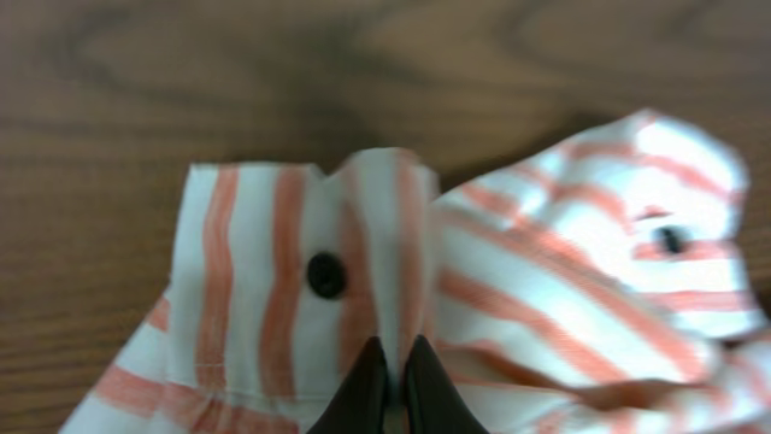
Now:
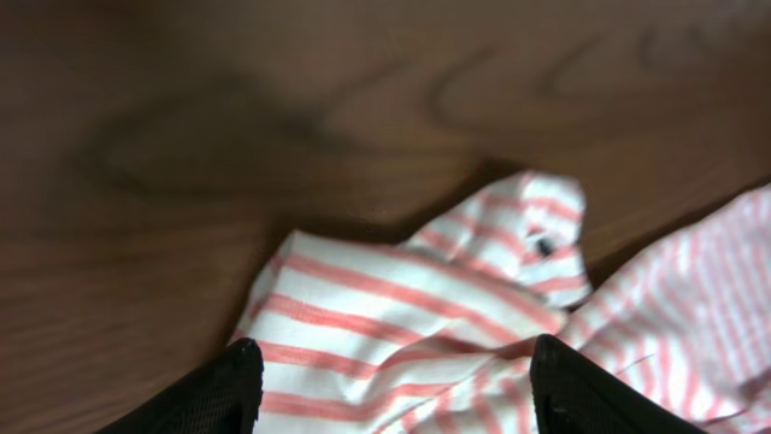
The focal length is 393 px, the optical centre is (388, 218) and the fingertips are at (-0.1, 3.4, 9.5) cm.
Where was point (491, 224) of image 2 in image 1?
[580, 180]
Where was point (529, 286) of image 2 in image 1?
[643, 295]
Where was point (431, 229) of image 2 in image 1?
[484, 182]
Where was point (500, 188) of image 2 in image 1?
[598, 134]
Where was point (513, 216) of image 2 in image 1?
[619, 171]
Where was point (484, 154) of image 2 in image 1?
[572, 102]
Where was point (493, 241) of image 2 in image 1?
[583, 207]
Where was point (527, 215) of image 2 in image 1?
[642, 178]
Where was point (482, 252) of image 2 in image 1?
[563, 224]
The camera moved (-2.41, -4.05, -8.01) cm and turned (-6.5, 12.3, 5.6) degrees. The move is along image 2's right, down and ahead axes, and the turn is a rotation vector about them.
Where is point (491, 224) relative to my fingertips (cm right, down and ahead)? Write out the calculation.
Match in image 1: (580, 180)
Lens distortion: small
With the camera's turn undone = (580, 180) rotated by (6.5, -12.3, -5.6) degrees = (480, 125)
Parallax in y = 125 - 224 = -99 px
Pixels from centre = 125 - 218 = -93 px
Depth = (focal length × move down - pixels from centre × move ahead) / parallax = (393 × (-4.05) - (-93) × (-8.01)) / (-99) = (-1591.65 - 744.93) / (-99) = -2336.58 / (-99) = 23.6 cm
Right of the camera = (x - centre x) × depth / focal length = (491 - 388) × 23.6 / 393 = 6.2 cm
Down from the camera = (y - centre y) × depth / focal length = (224 - 218) × 23.6 / 393 = 0.4 cm
From the fingertips = (right, down, depth) - fingertips = (6.2, 0.4, 23.6) - (-0.1, 3.4, 9.5) = (6.3, -3.0, 14.1) cm
Between the fingers? no
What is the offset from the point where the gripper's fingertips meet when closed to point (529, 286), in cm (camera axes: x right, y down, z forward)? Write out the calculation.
Match in image 1: (643, 295)
Lens distortion: small
With the camera's turn undone = (643, 295) rotated by (6.5, -12.3, -5.6) degrees = (538, 225)
Parallax in y = 225 - 286 = -61 px
Pixels from centre = 225 - 218 = 7 px
Depth = (focal length × move down - pixels from centre × move ahead) / parallax = (393 × (-4.05) - 7 × (-8.01)) / (-61) = (-1591.65 - (-56.07)) / (-61) = -1535.58 / (-61) = 25.2 cm
Right of the camera = (x - centre x) × depth / focal length = (529 - 388) × 25.2 / 393 = 9.0 cm
Down from the camera = (y - centre y) × depth / focal length = (286 - 218) × 25.2 / 393 = 4.4 cm
From the fingertips = (right, down, depth) - fingertips = (9.0, 4.4, 25.2) - (-0.1, 3.4, 9.5) = (9.1, 1.0, 15.7) cm
Between the fingers? no
